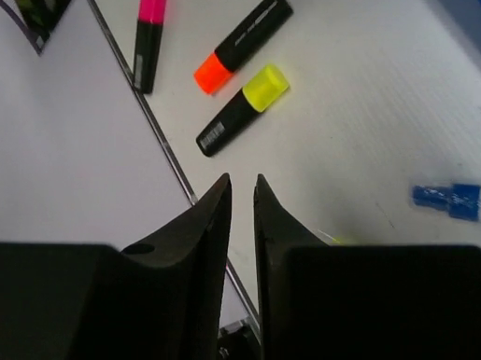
Set the gripper width for the yellow-capped highlighter @ (264, 89): how wide is it? Report lengths in cm. Return JSON. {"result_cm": 2.5}
distance camera the yellow-capped highlighter @ (264, 89)
Report lengths in cm. Return JSON. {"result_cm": 29.4}
How far into the scene is the orange-capped highlighter @ (271, 14), counting from the camera? Report lengths in cm. Return JSON. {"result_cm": 28.7}
Using depth, how far is the yellow-capped highlighter @ (264, 89) from the orange-capped highlighter @ (271, 14)? Report lengths in cm. Return JSON. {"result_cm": 5.8}
